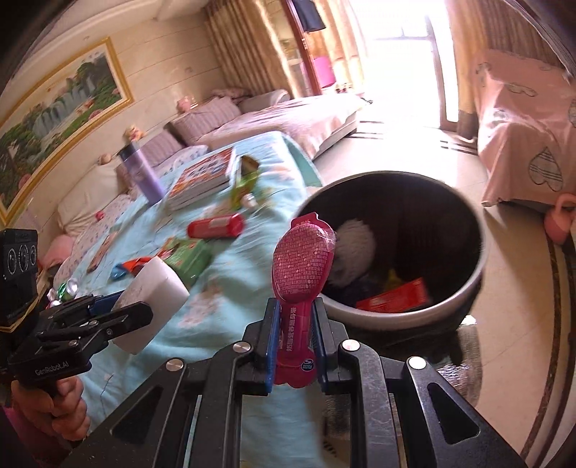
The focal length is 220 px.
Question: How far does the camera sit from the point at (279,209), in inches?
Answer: 11.7 inches

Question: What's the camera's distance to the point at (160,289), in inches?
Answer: 5.5 inches

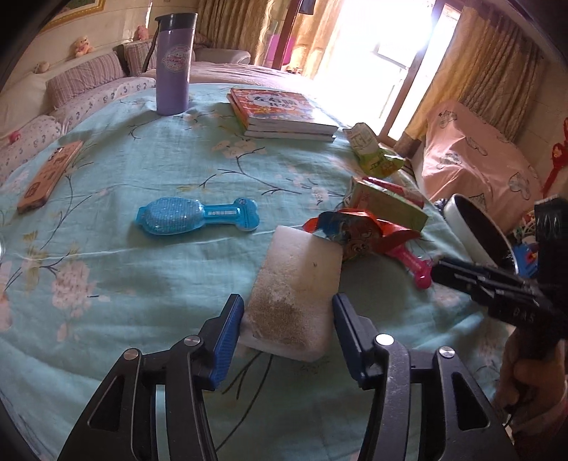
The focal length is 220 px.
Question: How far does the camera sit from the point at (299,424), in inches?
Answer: 3.8 inches

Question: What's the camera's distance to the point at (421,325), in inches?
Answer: 6.2 inches

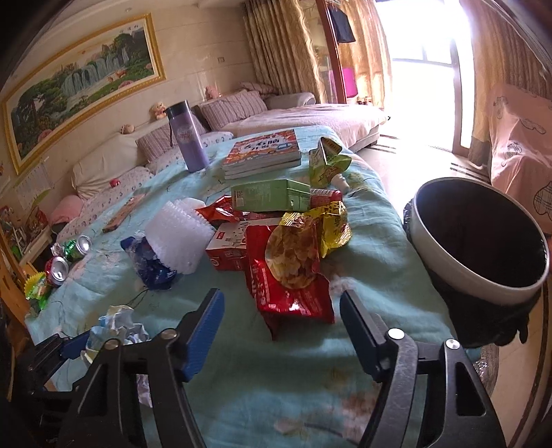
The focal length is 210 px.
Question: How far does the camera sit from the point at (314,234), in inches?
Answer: 6.2 inches

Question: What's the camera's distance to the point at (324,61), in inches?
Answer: 74.7 inches

